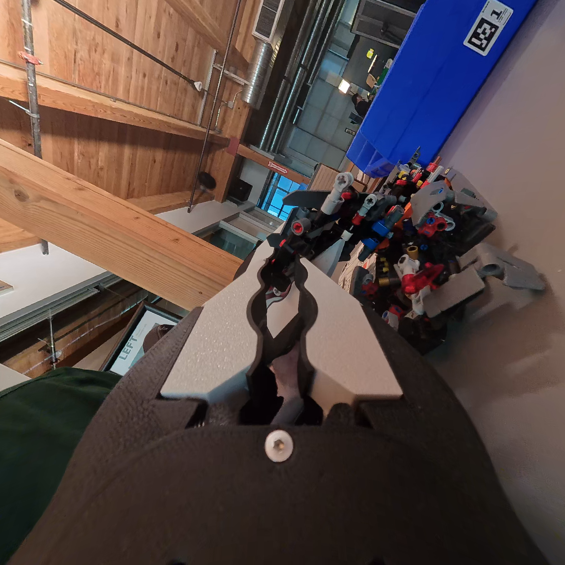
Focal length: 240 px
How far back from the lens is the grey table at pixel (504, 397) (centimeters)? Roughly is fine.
10
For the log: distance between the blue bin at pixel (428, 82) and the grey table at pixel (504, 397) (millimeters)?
343
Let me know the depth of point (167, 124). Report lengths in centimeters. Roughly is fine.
308
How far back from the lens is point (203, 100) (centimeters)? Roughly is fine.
410
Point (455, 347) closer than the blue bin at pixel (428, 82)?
Yes.
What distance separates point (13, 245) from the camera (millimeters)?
2087
